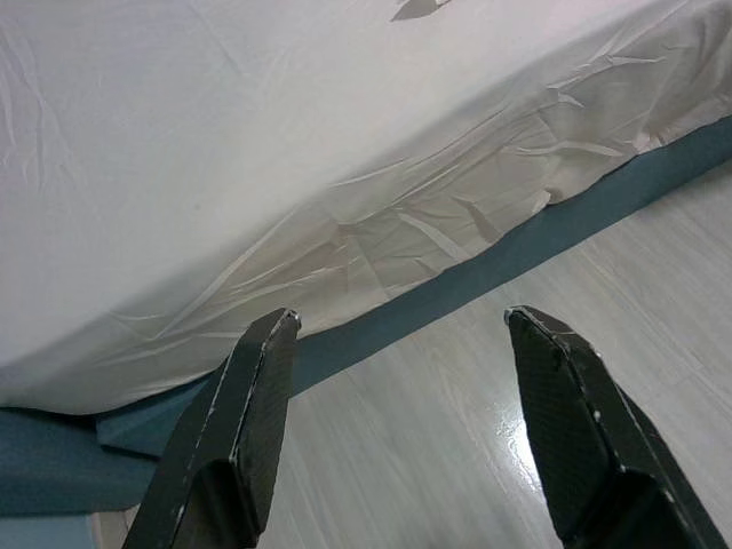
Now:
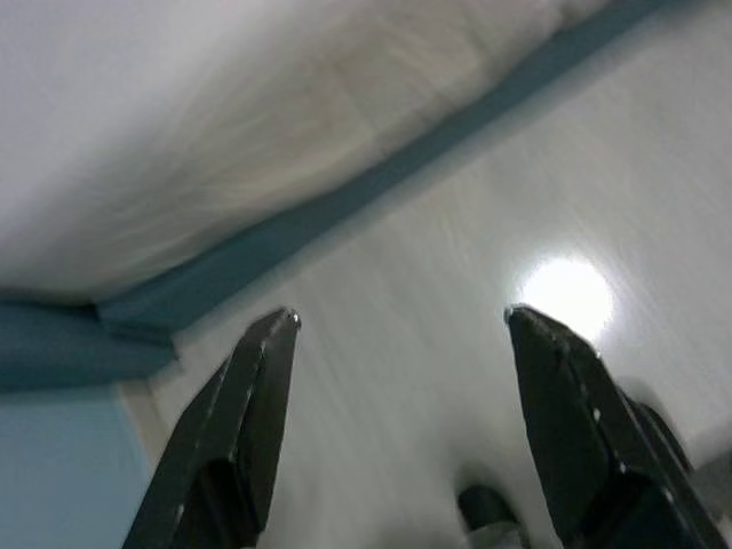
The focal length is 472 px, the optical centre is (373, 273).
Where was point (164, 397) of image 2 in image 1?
hidden
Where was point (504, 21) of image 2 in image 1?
[501, 198]
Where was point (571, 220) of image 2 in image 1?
hidden
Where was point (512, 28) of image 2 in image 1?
[508, 204]
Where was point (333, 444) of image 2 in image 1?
out of view
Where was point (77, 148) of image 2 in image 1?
[117, 277]
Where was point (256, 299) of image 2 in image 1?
hidden
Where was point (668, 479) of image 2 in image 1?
on the gripper
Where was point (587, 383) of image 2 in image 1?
on the gripper
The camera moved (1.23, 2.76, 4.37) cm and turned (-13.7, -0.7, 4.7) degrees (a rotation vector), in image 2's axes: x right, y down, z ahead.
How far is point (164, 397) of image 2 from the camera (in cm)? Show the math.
Match in image 1: hidden, so can't triangulate
Depth by eye: about 80.2 cm
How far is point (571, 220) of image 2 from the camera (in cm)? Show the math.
Match in image 1: hidden, so can't triangulate
Depth by eye: about 72.8 cm
